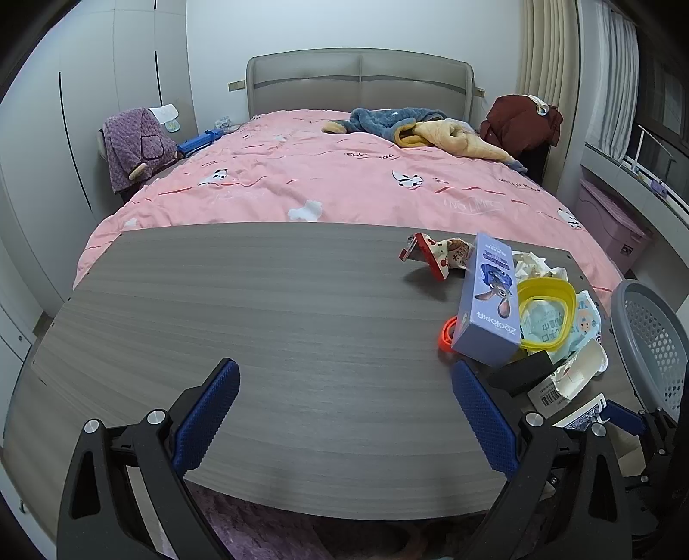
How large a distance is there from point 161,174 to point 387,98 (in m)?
1.72

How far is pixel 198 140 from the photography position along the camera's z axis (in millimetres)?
1398

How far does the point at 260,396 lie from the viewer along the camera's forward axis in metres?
0.18

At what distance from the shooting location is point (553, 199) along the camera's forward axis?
2.310 ft

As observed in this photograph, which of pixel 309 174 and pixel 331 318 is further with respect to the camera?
pixel 309 174

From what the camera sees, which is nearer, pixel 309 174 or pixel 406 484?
pixel 406 484

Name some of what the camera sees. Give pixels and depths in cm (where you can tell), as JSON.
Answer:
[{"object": "orange ring", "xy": [448, 334]}, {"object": "red snack wrapper", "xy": [435, 254], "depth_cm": 22.5}, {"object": "pink bed", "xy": [345, 181], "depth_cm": 57.8}]

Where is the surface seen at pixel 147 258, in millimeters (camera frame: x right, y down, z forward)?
(-277, -50, 292)

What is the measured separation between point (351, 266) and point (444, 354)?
0.13 metres

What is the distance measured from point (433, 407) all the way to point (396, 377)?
1.44 inches

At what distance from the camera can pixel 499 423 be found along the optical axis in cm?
6.7

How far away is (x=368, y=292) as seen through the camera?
0.25 meters

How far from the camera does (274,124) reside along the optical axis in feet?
4.38

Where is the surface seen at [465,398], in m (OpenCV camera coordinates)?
(0.049, 0.043, 0.096)

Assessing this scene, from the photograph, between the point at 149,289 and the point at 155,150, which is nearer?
the point at 149,289

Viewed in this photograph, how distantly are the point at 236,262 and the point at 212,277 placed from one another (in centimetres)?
3.2

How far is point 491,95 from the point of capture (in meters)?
1.63

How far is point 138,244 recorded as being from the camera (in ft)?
1.04
